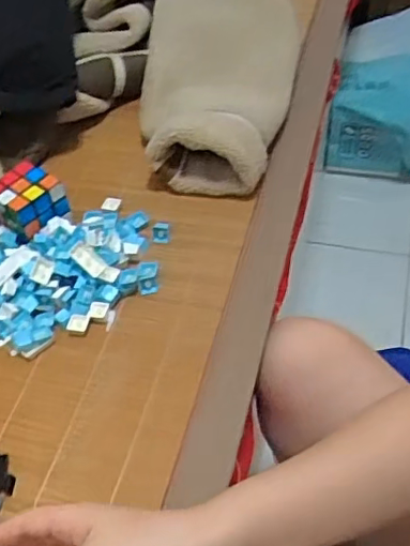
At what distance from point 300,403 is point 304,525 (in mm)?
197

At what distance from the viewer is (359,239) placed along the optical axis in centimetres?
125.8

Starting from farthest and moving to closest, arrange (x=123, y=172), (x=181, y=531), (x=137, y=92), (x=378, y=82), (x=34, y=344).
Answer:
(x=378, y=82)
(x=137, y=92)
(x=123, y=172)
(x=34, y=344)
(x=181, y=531)

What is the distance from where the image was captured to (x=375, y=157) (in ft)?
4.50

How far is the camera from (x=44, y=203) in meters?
0.63

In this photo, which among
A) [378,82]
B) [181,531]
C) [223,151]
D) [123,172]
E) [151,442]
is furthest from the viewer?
[378,82]

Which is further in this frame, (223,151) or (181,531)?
(223,151)

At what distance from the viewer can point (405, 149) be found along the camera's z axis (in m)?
1.33

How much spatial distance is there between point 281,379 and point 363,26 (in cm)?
109.9

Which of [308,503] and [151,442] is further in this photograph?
[151,442]

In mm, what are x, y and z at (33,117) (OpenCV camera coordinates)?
(-204, -183, 734)

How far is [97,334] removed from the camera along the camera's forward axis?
570 millimetres

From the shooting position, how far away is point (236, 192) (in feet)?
2.21

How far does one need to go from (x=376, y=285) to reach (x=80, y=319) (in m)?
0.82

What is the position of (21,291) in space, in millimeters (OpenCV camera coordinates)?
(-181, 19, 594)

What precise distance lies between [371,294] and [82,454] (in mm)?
887

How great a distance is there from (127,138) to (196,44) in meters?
0.16

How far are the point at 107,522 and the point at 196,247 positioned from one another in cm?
34.3

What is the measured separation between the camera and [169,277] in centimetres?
60.8

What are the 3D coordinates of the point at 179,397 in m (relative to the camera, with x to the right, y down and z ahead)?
(-0.023, 0.110, 0.521)

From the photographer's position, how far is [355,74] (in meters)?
1.34

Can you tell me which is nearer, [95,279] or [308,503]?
[308,503]

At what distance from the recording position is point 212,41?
82.3cm
